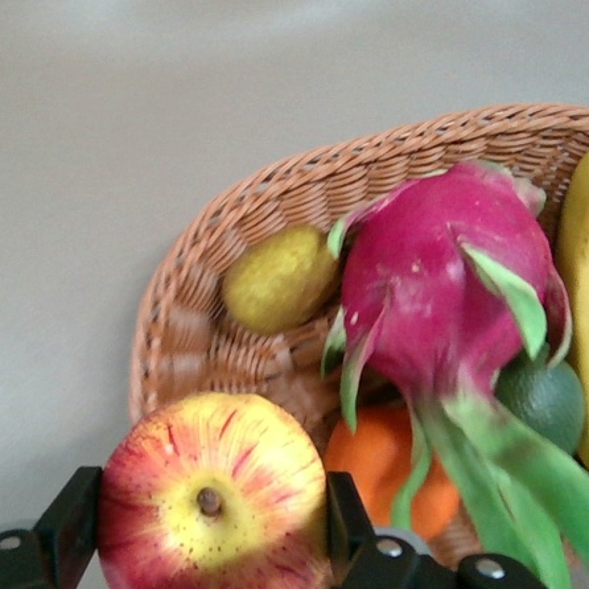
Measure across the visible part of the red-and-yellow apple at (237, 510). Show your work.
Real size ≈ 6.2 cm
Opposite edges: (99, 510), (325, 510)
Apparent size = 325 − 99 = 226 px
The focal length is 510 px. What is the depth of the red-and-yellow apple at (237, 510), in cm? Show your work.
Depth = focal length × real size ÷ apparent size = 510 × 6.2 ÷ 226 = 14.0 cm
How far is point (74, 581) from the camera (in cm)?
13.2
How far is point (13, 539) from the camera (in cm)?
11.2
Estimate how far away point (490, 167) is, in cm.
24.6
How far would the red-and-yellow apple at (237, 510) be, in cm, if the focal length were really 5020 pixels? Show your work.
Depth = focal length × real size ÷ apparent size = 5020 × 6.2 ÷ 226 = 137.7 cm
